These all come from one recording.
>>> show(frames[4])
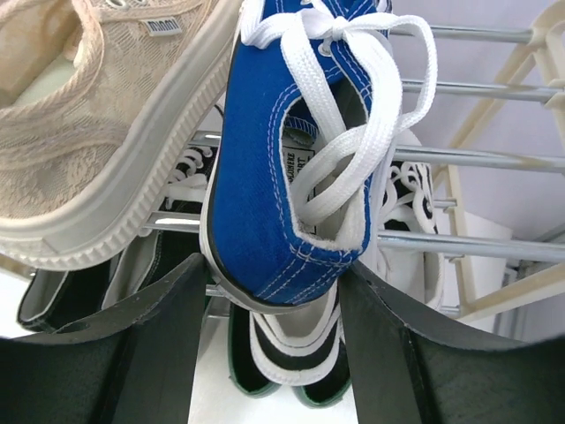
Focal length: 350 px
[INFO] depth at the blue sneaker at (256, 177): 11 centimetres
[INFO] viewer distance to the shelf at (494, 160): 20 centimetres
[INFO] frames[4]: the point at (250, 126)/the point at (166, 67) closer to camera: The point at (250, 126)
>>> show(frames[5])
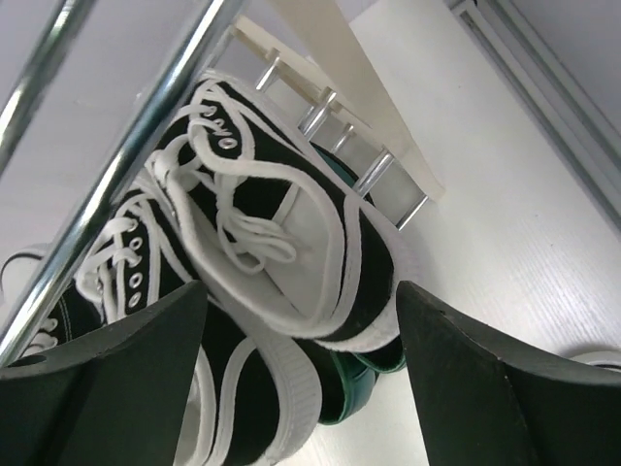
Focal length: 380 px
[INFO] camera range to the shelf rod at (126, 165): 11 centimetres
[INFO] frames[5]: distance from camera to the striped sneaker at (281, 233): 19 centimetres
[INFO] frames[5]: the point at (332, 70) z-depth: 14 centimetres
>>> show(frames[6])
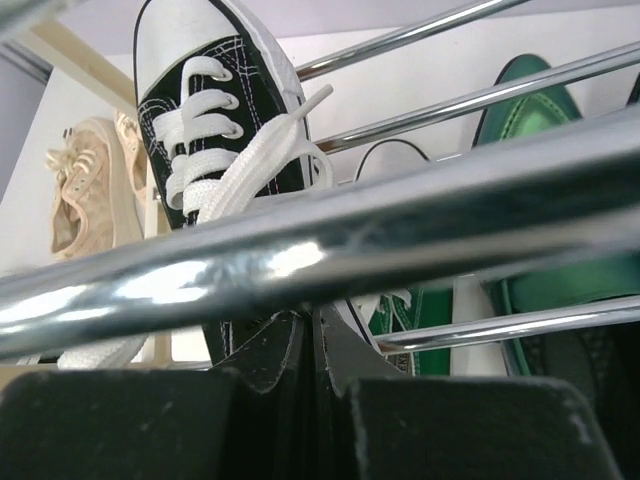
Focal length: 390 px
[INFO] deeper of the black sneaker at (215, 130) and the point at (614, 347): The point at (614, 347)
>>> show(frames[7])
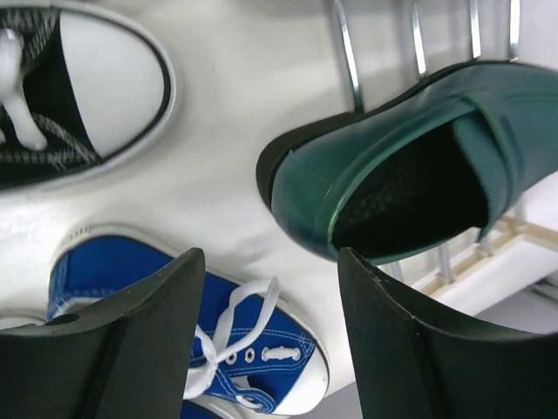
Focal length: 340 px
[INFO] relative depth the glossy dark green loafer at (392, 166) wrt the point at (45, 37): 9 centimetres
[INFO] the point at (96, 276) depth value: 18 centimetres
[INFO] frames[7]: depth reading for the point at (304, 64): 24 centimetres
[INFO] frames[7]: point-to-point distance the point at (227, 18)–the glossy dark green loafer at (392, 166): 15 centimetres
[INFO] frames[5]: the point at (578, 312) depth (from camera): 35 centimetres
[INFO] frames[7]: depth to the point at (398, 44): 27 centimetres
